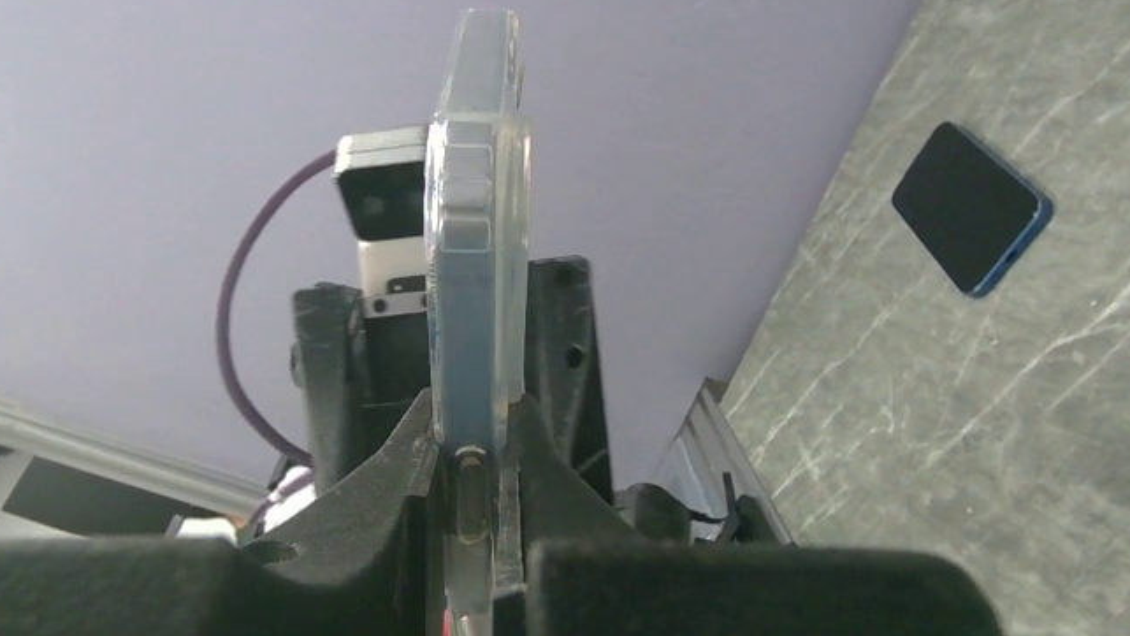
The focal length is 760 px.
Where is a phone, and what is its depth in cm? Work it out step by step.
Pixel: (970, 208)
Opposite edges: (929, 250), (1002, 162)
Apparent size = √((1002 - 929)² + (250 - 162)²) = 114 px
True size ≈ 7.0 cm
Distance from the camera = focal length × true size / apparent size = 760 × 7.0 / 114 = 46.7 cm
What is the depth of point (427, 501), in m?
0.097
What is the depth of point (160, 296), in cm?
79.6
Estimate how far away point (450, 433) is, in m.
0.113
